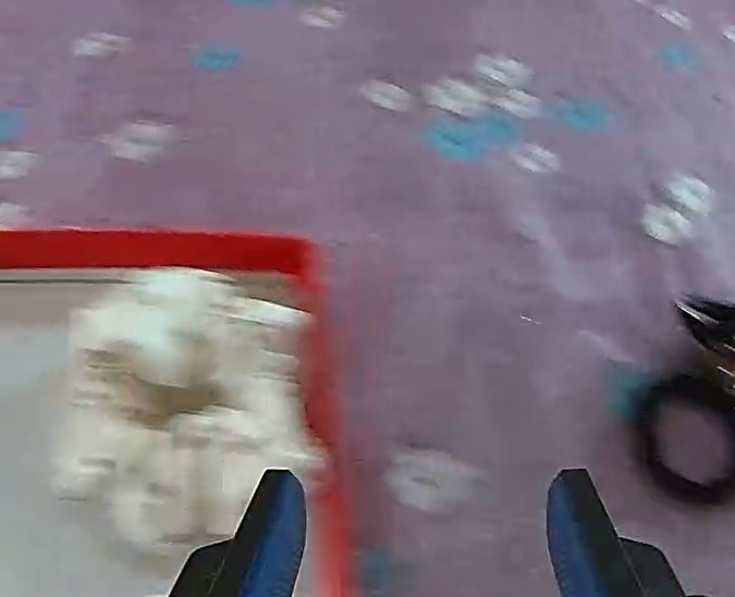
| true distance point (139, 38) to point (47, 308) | 0.160 m |
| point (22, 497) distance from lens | 0.195 m |
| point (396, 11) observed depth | 0.344 m |
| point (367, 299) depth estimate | 0.258 m |
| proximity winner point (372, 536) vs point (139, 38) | point (372, 536) |
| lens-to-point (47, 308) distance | 0.228 m |
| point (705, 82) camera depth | 0.359 m |
